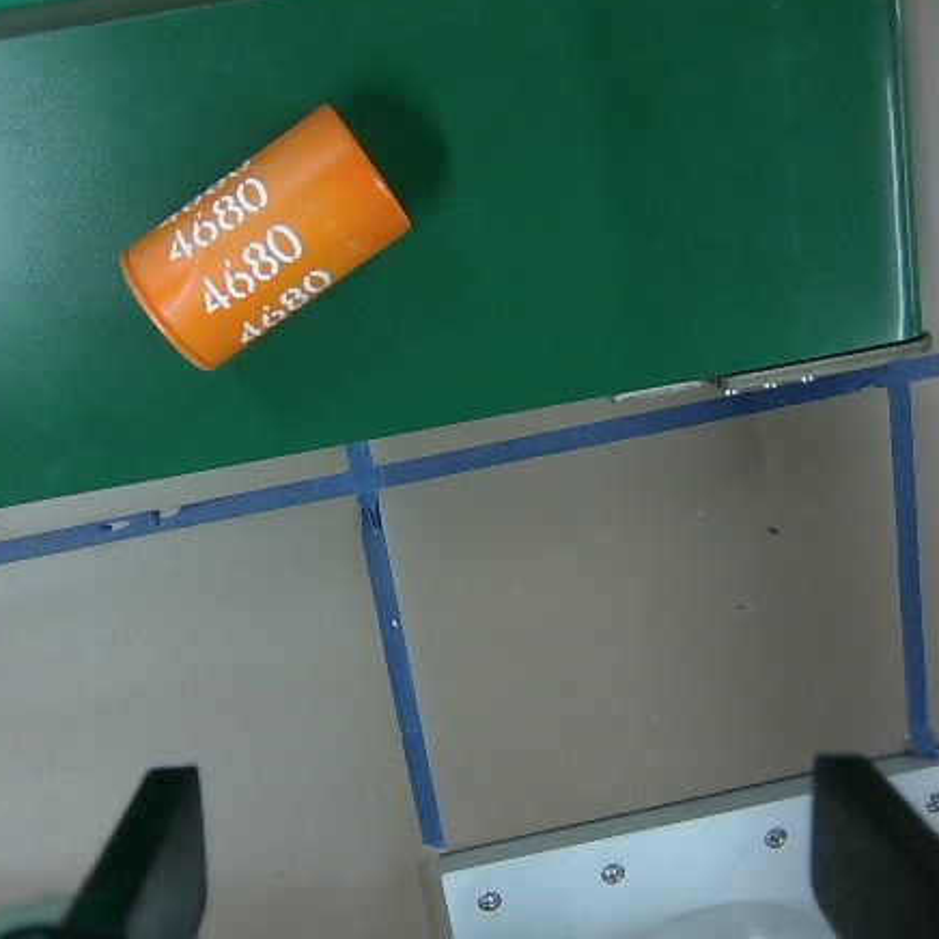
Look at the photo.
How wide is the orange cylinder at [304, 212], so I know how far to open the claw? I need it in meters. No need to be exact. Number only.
0.05
